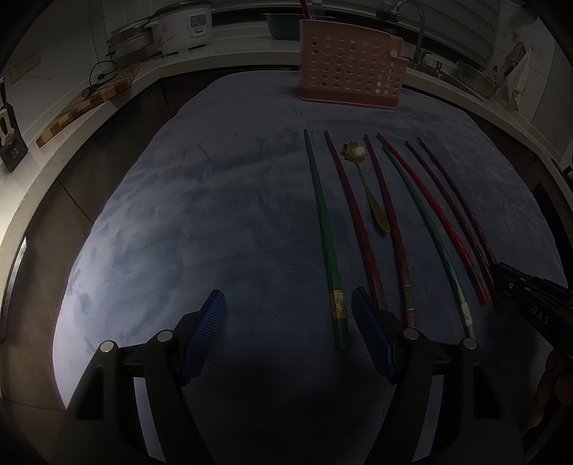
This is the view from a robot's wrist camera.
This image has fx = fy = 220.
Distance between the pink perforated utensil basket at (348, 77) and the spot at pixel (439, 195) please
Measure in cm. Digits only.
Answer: 23.2
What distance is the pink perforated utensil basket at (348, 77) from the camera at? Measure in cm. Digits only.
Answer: 27.8
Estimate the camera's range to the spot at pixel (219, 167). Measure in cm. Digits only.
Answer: 21.0
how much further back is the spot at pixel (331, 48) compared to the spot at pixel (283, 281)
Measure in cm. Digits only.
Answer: 9.5
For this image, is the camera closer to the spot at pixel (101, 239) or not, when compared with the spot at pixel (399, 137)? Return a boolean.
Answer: true
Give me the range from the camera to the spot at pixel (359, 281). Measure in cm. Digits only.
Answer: 14.6
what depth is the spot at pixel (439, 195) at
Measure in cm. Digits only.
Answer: 19.8
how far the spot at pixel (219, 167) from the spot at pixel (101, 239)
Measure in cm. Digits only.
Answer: 14.2
